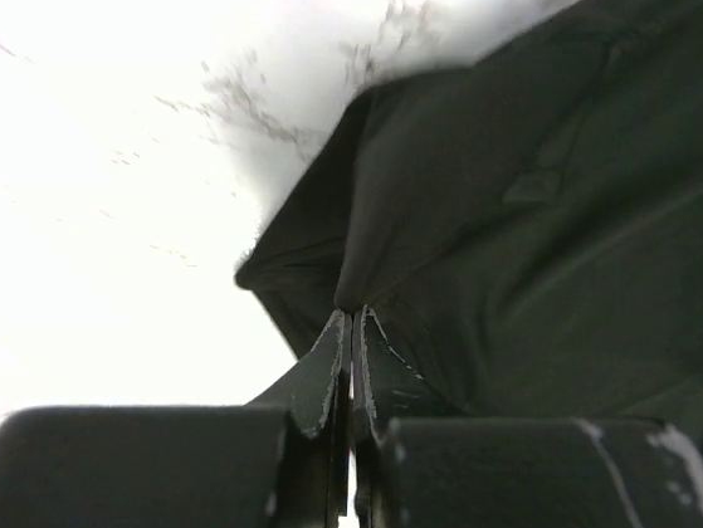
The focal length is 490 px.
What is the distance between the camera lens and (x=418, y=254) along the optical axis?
0.979 ft

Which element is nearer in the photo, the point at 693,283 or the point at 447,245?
the point at 447,245

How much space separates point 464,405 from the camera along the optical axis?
0.336m

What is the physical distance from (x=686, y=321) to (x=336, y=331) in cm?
32.0

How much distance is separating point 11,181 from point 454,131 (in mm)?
247

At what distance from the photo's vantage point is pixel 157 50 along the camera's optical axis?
0.260 metres

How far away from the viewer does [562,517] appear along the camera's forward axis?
0.097 ft

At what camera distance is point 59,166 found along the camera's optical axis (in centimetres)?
26.9

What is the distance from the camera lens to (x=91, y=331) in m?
0.295

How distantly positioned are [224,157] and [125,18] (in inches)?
3.38

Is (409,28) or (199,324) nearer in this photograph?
(409,28)

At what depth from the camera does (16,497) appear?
3.1cm

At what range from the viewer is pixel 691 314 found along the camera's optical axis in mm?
337

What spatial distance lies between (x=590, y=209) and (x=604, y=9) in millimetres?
117

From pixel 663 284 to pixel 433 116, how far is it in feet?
0.652

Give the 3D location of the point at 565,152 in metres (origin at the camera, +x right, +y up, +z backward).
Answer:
(0.131, 0.068, -0.298)

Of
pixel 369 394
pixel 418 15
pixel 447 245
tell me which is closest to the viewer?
pixel 369 394

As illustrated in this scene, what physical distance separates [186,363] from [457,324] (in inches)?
6.80

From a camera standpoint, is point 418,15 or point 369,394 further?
point 418,15

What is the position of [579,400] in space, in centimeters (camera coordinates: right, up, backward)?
(16.2, -9.7, -34.7)

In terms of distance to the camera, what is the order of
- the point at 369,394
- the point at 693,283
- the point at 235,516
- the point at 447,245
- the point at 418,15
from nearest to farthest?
the point at 235,516
the point at 369,394
the point at 418,15
the point at 447,245
the point at 693,283

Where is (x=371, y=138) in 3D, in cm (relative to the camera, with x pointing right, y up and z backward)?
(1.1, 7.1, -27.9)

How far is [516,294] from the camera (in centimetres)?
31.9
